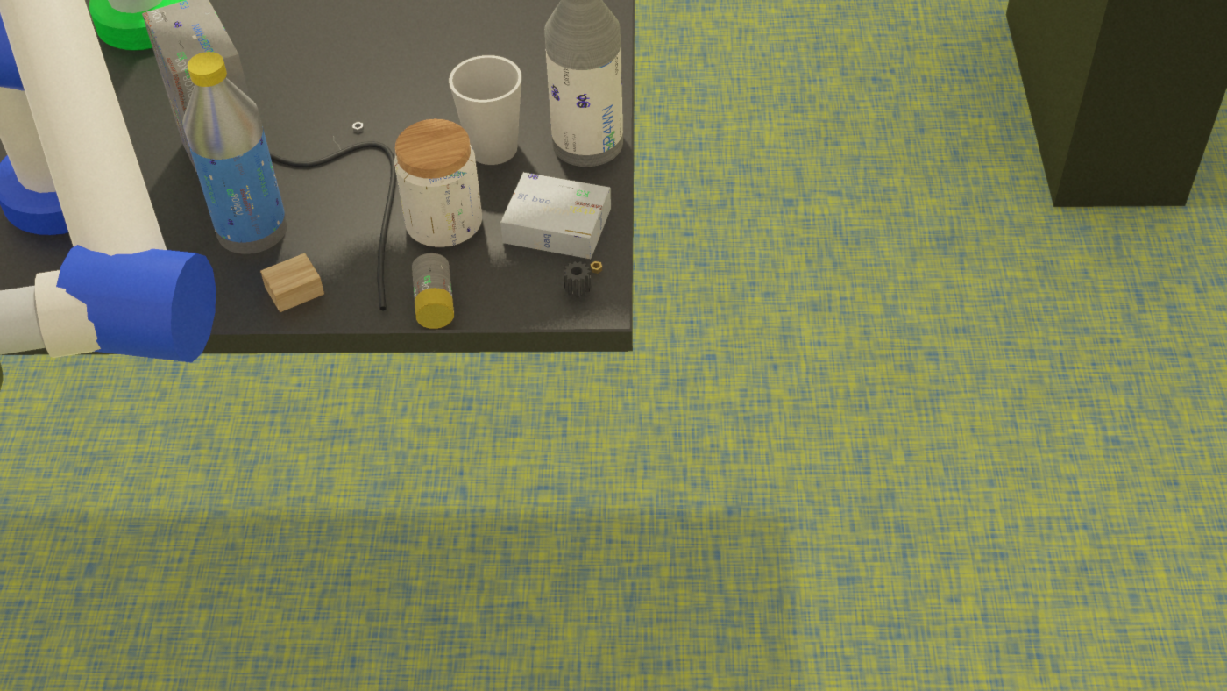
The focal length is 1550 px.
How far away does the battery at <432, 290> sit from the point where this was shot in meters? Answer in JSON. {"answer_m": 1.34}
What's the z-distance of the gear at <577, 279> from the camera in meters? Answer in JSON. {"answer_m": 1.36}
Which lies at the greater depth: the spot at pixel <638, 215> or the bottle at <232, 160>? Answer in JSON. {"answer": "spot at pixel <638, 215>"}
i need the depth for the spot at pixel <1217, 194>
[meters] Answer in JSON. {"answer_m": 2.44}
